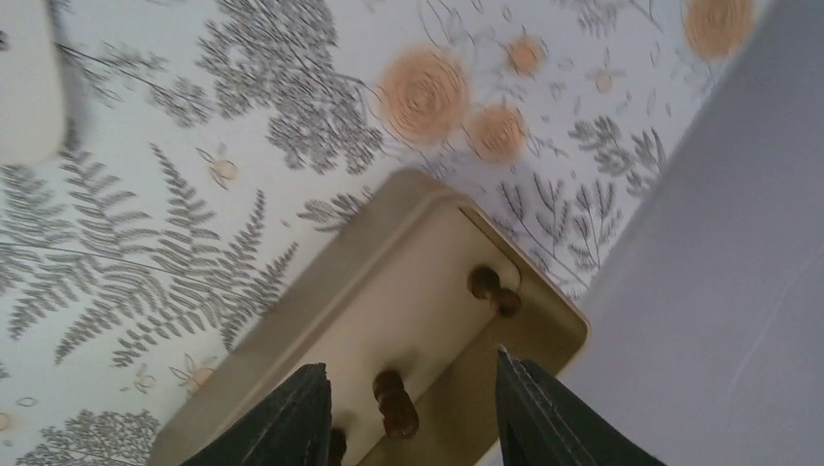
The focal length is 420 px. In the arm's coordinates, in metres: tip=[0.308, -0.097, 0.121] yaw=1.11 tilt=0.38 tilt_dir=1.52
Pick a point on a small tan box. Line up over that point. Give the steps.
Small tan box: pixel (379, 311)
Going straight down, the gripper lands at: (363, 282)
Gap right in the image ≈ 0.016 m
Gap up in the image ≈ -0.037 m
Image right, in the arm's axes = (cos(yaw), sin(yaw)) = (cos(1.11), sin(1.11)) = (0.445, 0.896)
Image up, in the arm's axes = (-sin(yaw), cos(yaw)) = (-0.896, 0.445)
Move = gap right × image right + gap up × image up = 0.016 × (0.445, 0.896) + (-0.037) × (-0.896, 0.445) = (0.040, -0.002) m
Goal = tip + move = (0.308, -0.097) + (0.040, -0.002) = (0.348, -0.099) m
Distance to move = √(0.040² + (-0.002)²) = 0.040 m
Lined up already (within 0.02 m)? 0.040 ≥ 0.02, so no
